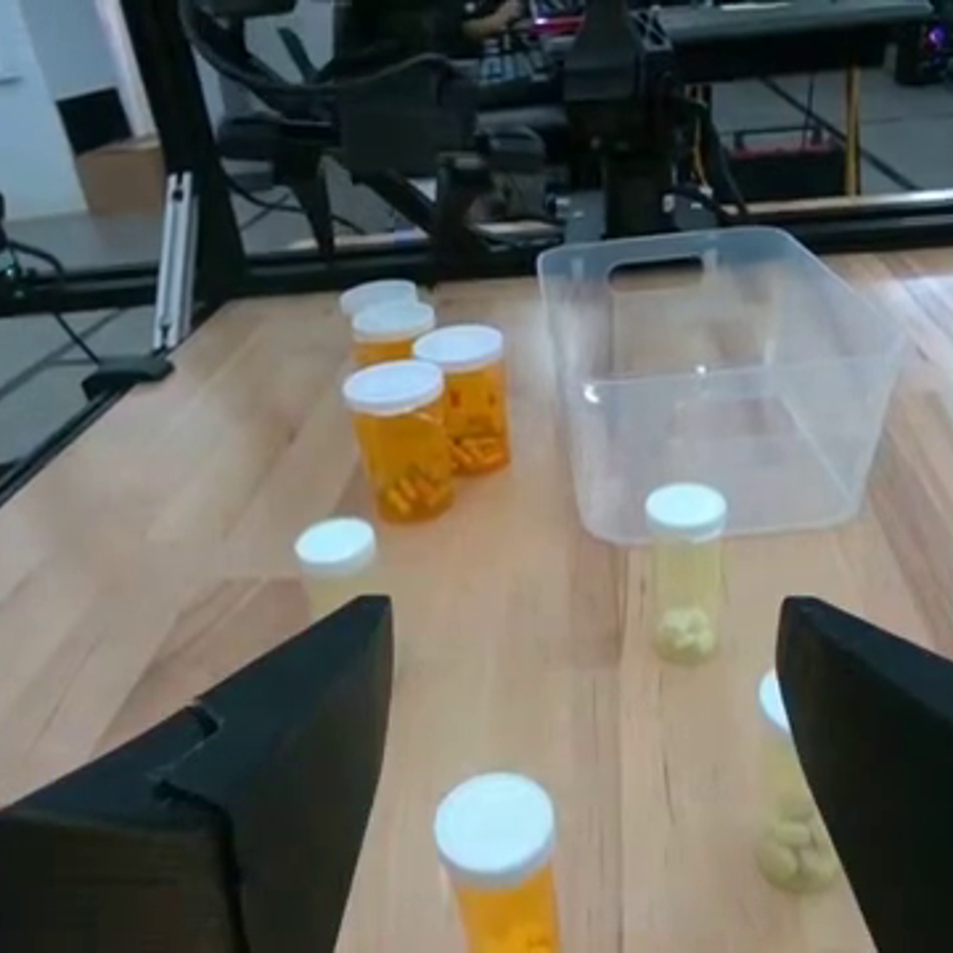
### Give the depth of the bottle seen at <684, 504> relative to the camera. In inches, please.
around 11 inches

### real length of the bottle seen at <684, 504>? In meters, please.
around 0.06 meters

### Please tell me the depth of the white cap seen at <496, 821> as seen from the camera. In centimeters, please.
around 18 centimeters

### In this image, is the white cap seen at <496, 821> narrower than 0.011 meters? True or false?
false

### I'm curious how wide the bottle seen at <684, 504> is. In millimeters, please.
around 23 millimeters

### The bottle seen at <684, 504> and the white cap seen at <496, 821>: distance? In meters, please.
around 0.14 meters

